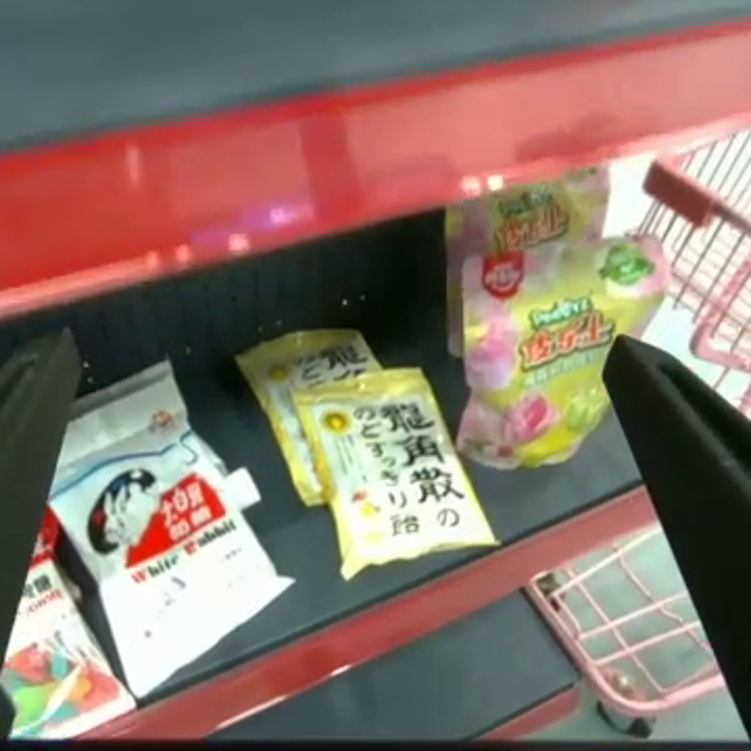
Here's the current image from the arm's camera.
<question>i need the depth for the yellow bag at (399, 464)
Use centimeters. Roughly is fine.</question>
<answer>About 59 cm.</answer>
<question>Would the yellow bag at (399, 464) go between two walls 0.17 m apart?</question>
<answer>Yep</answer>
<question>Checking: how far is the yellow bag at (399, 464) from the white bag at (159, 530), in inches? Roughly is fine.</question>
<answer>The distance is about 8 in.</answer>
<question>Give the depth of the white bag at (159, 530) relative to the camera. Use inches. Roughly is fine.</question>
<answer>The white bag at (159, 530) sits about 21 in away.</answer>
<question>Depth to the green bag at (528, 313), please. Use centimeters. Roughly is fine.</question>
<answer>Somewhere near 53 cm.</answer>
